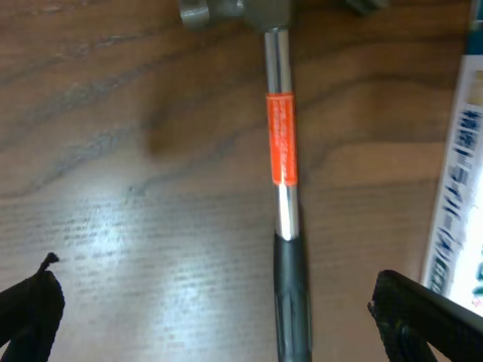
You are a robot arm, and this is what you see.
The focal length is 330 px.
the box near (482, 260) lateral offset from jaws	104 mm to the right
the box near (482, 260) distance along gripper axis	30 mm
